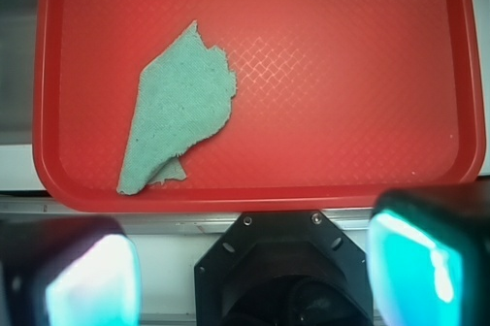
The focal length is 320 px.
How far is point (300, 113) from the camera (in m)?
0.298
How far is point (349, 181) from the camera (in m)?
0.293
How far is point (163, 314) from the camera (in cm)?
28.4
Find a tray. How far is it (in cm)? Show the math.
Location: (349, 110)
Endpoints: (36, 55), (476, 44)
Apparent span = sqrt((476 - 36)^2 + (55 - 44)^2) = 440 px
True span: about 41.5 cm
Distance from the camera = focal length * true span / apparent span = 320 * 41.5 / 440 = 30.2 cm
